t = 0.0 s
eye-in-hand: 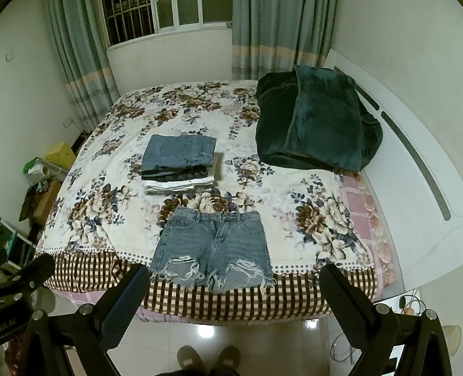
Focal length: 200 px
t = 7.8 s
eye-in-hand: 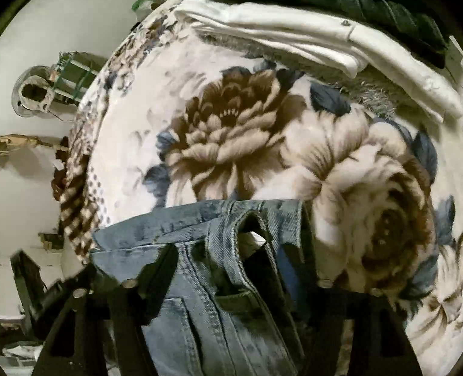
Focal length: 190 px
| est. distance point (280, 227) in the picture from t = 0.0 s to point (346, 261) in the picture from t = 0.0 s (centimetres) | 32.8 |
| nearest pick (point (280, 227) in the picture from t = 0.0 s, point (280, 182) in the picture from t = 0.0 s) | point (280, 227) in the picture from t = 0.0 s |
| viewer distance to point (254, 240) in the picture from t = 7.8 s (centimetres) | 9.8 |
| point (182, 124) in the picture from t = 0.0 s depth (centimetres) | 126.1 |
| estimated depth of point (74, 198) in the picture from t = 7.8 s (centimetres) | 35.7 |
